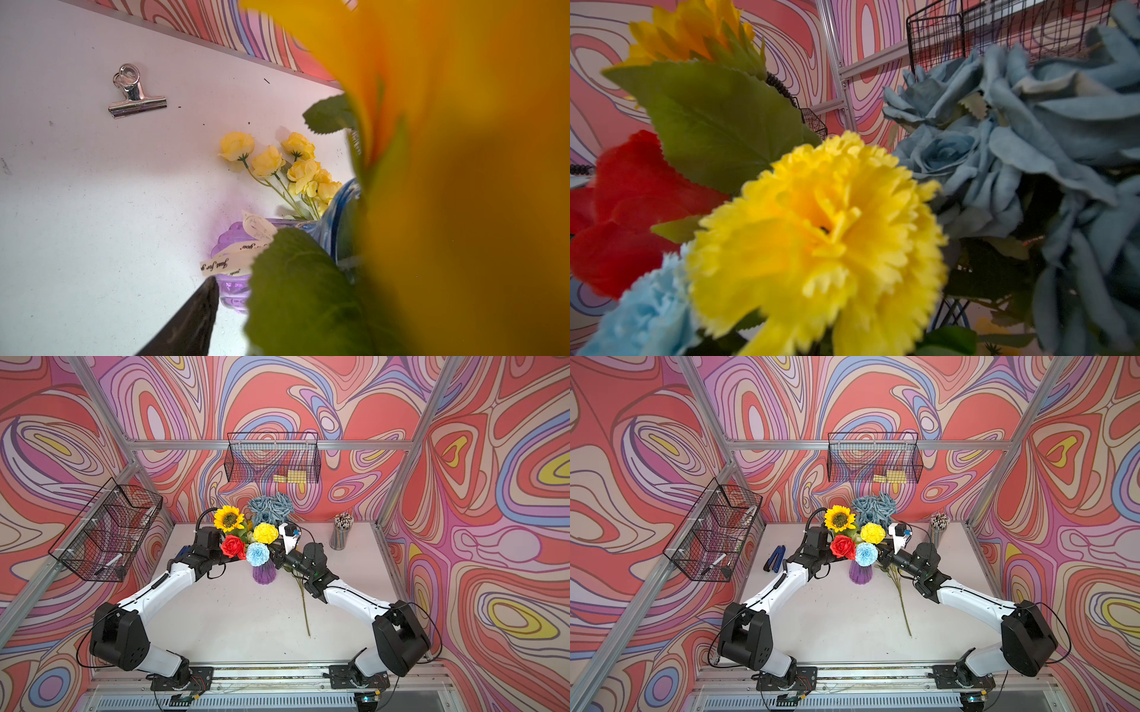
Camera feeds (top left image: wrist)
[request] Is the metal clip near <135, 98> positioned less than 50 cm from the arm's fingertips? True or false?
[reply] true
